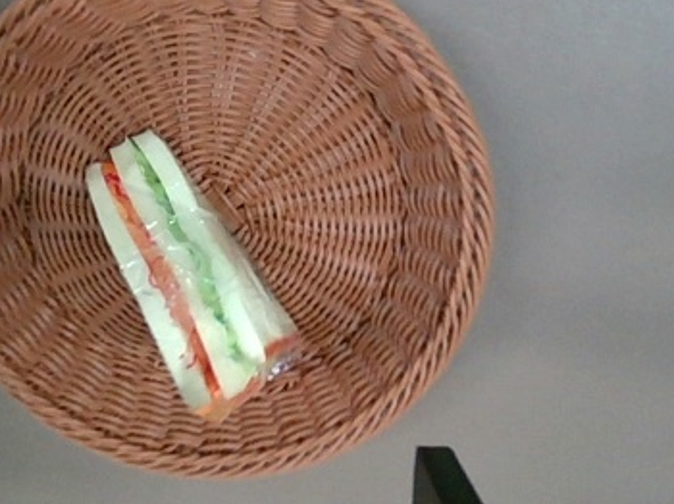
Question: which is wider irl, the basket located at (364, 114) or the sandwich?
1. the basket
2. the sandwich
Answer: 1.

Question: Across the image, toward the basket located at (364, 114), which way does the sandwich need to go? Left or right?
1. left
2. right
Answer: 2.

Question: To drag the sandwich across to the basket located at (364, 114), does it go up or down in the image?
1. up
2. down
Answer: 1.

